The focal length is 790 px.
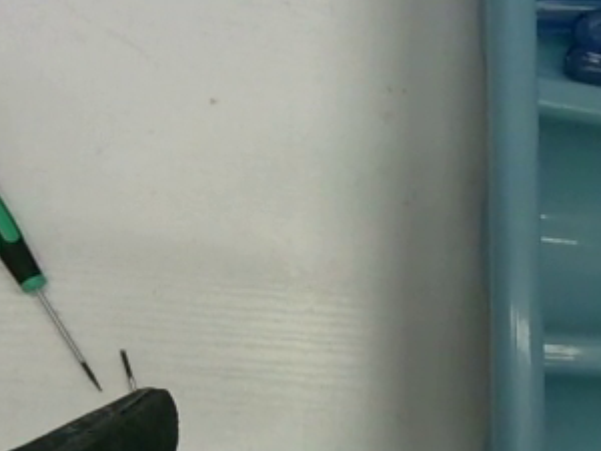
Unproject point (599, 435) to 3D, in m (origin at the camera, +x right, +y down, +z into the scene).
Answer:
(0.143, 0.100, 0.351)

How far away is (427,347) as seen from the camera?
361mm

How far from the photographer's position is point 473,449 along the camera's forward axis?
352 millimetres

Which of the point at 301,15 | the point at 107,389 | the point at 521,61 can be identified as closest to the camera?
the point at 521,61

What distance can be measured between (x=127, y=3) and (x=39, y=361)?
16.3 centimetres

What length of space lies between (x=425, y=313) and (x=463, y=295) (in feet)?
0.07

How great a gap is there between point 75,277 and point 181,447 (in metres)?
0.08

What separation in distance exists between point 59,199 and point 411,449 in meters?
0.19

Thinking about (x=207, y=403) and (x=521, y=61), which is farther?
(x=207, y=403)

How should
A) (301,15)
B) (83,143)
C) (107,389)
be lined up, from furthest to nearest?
1. (301,15)
2. (83,143)
3. (107,389)

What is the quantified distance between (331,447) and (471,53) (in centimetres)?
21.4

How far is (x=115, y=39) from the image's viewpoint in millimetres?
373

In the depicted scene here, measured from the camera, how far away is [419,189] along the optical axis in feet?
1.26

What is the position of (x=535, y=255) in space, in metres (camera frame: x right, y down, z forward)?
(0.088, 0.011, 0.286)

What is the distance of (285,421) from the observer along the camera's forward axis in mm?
340

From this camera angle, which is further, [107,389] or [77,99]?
[77,99]

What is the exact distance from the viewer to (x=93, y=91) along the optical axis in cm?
36.5

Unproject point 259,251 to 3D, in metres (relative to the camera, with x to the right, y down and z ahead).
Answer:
(-0.017, 0.012, 0.359)

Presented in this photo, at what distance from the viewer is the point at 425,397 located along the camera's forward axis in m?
0.35

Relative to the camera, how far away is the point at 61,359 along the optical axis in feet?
1.08

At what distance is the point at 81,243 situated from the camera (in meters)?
0.34

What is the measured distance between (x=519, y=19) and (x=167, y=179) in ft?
0.54

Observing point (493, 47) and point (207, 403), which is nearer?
point (493, 47)
